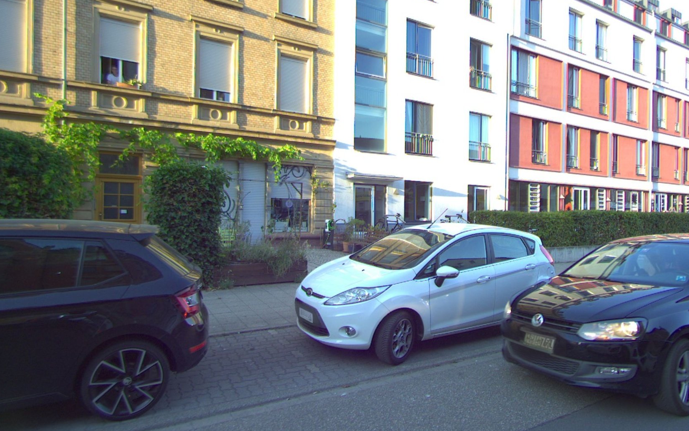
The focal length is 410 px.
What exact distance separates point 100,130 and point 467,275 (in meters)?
12.6

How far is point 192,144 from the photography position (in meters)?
14.3

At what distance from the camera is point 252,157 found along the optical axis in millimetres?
15405

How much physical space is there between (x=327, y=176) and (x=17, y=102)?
981 cm

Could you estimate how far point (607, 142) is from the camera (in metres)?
26.0

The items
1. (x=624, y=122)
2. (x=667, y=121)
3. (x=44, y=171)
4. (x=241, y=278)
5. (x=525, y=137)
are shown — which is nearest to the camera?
(x=44, y=171)

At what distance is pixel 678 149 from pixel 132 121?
122 feet

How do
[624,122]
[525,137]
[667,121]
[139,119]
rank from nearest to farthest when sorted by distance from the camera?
[139,119], [525,137], [624,122], [667,121]

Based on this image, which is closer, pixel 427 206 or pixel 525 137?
pixel 427 206

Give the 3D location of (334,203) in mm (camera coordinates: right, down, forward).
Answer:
(-384, -467, 16782)

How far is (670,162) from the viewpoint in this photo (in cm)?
3041

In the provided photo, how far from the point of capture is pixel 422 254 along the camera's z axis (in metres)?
4.74

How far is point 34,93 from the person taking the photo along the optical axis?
488 inches

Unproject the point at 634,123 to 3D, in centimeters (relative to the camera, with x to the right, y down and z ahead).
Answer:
(2035, -619, 2760)

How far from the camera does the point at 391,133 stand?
18.0 meters

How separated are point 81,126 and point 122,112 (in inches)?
46.1

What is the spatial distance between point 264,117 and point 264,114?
15cm

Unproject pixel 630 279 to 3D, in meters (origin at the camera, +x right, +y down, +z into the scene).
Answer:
(2.83, 0.60, 3.91)

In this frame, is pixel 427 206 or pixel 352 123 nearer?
pixel 352 123

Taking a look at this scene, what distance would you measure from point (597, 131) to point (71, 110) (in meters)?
27.7

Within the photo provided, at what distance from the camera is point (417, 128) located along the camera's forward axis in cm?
1889

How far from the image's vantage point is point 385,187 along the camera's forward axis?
58.8ft

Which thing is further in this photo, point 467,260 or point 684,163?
point 684,163
